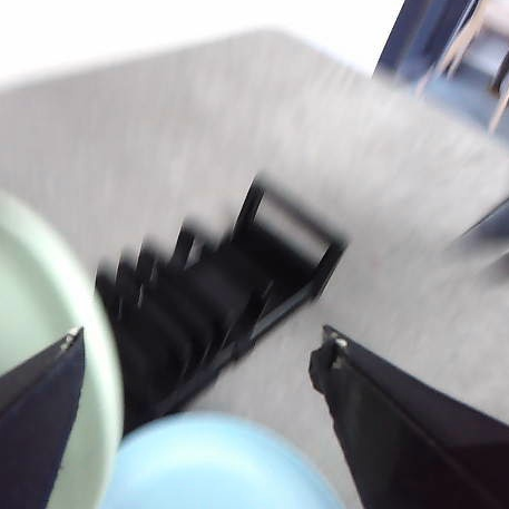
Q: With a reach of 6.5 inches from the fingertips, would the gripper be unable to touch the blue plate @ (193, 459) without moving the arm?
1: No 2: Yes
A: 2: Yes
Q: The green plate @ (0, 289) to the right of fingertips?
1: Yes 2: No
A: 2: No
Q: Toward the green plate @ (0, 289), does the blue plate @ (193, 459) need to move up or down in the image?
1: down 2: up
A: 2: up
